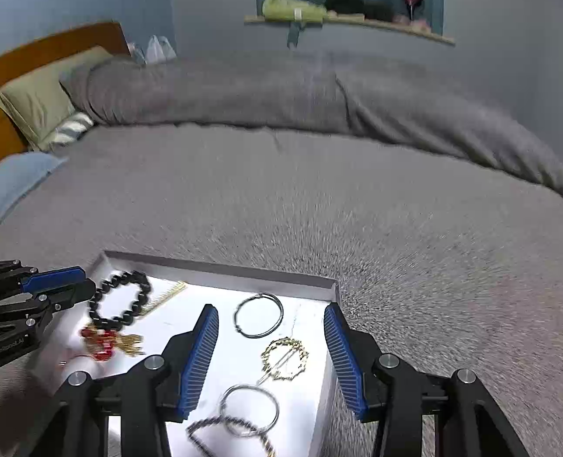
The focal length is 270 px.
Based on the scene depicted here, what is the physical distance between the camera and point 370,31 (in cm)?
154.9

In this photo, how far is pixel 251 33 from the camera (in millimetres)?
1729

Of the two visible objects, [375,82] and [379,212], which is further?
[375,82]

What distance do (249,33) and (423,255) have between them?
2.188m

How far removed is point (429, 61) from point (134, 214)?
221.8cm

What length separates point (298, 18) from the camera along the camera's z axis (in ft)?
5.079

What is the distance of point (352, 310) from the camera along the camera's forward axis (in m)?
0.251

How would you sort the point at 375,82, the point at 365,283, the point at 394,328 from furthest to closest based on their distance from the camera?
the point at 375,82, the point at 365,283, the point at 394,328

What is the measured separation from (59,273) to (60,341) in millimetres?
127

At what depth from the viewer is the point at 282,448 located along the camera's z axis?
6.03 inches

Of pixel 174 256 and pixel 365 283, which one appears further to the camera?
pixel 174 256

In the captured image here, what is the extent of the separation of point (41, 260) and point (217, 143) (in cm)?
43.9

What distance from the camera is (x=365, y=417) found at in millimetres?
62

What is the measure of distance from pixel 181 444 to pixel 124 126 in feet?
3.048

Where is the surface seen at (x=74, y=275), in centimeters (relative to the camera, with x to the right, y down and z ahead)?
(-17.3, 3.6, 17.5)

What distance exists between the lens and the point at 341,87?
57.2 centimetres

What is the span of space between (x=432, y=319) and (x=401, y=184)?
0.258 metres

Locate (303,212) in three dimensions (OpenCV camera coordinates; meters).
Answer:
(0.031, -0.023, 0.375)

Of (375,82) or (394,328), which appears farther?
(375,82)

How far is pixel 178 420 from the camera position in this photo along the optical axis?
0.060 m

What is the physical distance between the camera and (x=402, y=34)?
1483mm

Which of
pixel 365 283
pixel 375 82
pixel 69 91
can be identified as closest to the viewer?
pixel 365 283

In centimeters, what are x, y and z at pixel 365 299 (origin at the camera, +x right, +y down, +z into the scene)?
(8.7, 7.1, 26.0)
